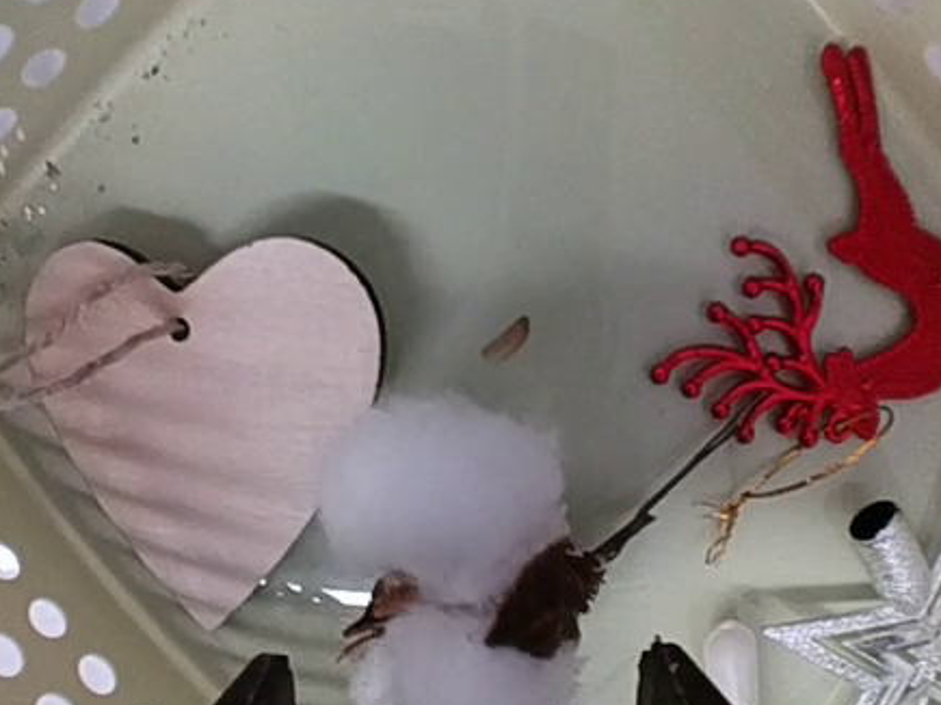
If a crop box centered on the wooden heart were slid until it was centered on the silver star, would it slide left or right?
A: right
B: left
Answer: A
Starting from the middle of the photo, should the arm slide left or right to touch the silver star?
A: left
B: right
Answer: B
If the picture were mirrored top-to-bottom, would the silver star then sit nearer the bottom edge than the wooden heart?
A: no
B: yes
Answer: A
Which side of centre would the wooden heart appear on in a copy of this photo wrongly mirrored left-to-right twice, left or right?
A: right
B: left
Answer: B
With image rows numbered from the top starting at zero, is the row number of the wooden heart larger than that of the silver star?
A: no
B: yes
Answer: A
